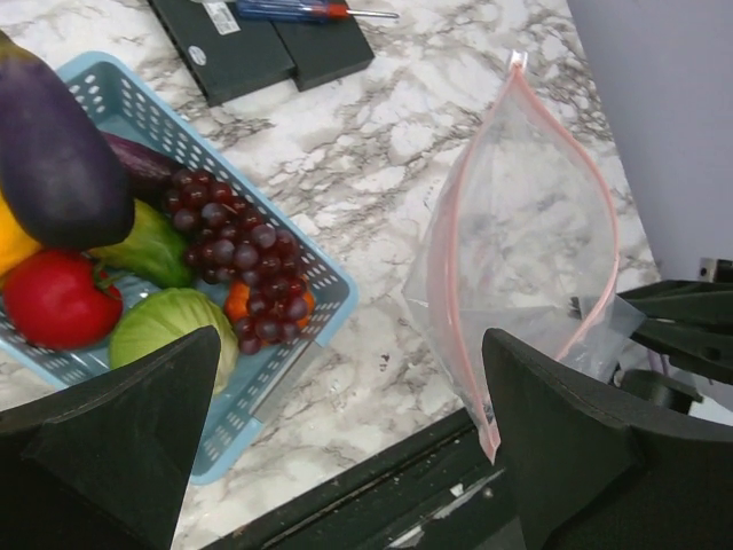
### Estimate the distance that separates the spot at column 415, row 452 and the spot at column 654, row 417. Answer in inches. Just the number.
18.5

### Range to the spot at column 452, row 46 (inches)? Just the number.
24.2

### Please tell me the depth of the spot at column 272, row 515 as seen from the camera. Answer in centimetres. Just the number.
43.9

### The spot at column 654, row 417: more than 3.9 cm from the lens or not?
Yes

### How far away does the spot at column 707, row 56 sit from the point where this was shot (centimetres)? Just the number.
62.2

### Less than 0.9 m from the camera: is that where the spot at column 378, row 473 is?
Yes

